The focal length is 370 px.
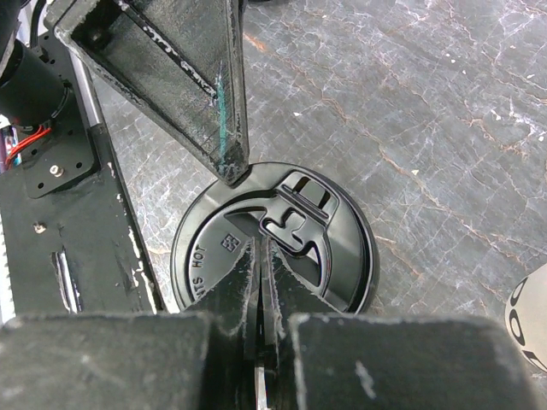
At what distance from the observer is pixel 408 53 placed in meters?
0.31

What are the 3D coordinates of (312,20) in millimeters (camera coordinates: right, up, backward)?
(36, 173, -346)

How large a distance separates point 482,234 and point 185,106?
0.705ft

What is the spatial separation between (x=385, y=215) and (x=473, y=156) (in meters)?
0.08

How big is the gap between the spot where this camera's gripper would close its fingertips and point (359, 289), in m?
0.04

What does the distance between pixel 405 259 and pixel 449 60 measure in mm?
171

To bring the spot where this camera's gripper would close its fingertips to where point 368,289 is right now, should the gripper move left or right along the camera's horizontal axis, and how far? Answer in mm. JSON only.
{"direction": "right", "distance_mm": 43}

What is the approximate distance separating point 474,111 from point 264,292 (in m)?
0.26

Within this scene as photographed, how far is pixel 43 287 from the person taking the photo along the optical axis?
0.30 m

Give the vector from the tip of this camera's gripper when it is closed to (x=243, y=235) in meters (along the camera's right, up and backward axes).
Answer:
(-0.008, 0.004, -0.007)

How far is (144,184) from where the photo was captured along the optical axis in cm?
32.0

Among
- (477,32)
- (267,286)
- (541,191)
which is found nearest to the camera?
(267,286)

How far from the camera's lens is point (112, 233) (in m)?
0.31

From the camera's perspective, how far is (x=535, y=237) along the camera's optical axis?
245 mm

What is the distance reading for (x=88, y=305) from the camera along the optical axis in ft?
0.95

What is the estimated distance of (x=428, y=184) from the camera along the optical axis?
271mm

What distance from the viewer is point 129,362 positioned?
0.101 feet

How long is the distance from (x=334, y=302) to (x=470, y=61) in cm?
25.8

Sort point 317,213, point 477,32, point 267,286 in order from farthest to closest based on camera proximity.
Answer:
point 477,32 → point 317,213 → point 267,286

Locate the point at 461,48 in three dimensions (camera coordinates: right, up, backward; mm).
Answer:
(154, 129, -304)

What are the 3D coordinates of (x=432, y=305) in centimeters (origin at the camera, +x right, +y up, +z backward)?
(10.4, -6.6, -24.3)

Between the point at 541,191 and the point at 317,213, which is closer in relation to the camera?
the point at 317,213

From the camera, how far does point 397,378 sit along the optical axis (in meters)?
0.03

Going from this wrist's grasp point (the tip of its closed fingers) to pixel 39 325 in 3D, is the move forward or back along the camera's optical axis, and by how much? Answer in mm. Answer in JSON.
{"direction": "back", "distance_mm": 117}

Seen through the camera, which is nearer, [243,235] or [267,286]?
[267,286]

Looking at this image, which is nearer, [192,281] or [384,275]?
[192,281]

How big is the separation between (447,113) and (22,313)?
14.79 inches
